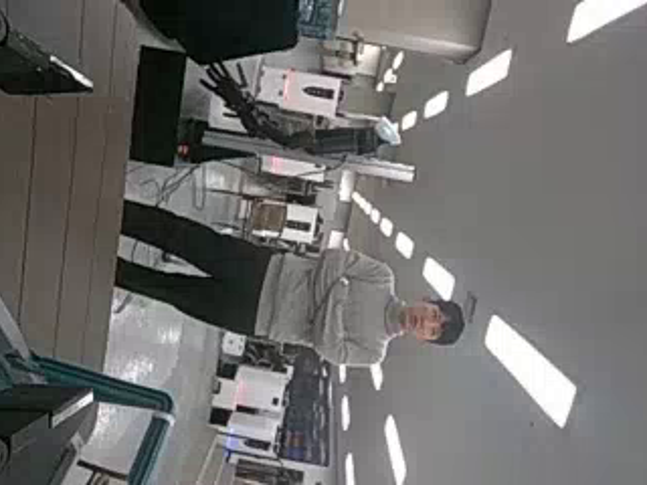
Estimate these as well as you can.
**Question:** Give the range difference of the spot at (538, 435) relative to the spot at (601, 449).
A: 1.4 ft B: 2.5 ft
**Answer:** A

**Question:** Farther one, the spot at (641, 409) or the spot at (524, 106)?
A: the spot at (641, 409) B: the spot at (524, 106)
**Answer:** B

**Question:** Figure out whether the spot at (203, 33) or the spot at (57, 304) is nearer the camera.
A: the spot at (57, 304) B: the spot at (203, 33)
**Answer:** A

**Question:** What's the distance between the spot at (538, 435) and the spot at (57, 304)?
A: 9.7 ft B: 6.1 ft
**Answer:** A

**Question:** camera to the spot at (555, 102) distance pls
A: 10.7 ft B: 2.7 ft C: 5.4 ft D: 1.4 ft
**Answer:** A

